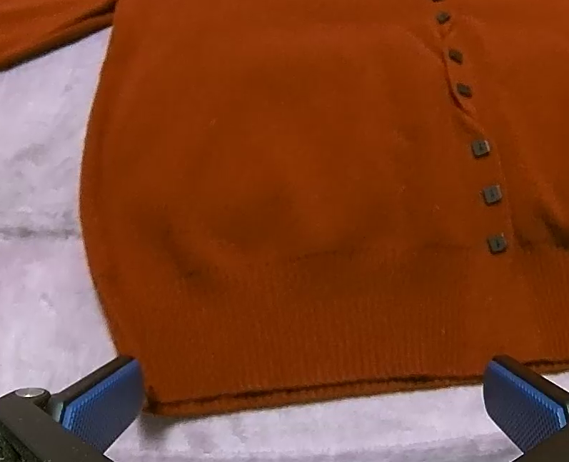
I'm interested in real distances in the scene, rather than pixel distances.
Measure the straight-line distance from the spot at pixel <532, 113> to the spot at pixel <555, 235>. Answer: approximately 8.2 centimeters
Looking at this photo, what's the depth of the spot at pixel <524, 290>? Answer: approximately 26.9 centimeters
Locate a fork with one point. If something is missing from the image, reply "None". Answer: None
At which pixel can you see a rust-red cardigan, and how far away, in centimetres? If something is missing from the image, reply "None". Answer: <309, 131>, 30.9 centimeters
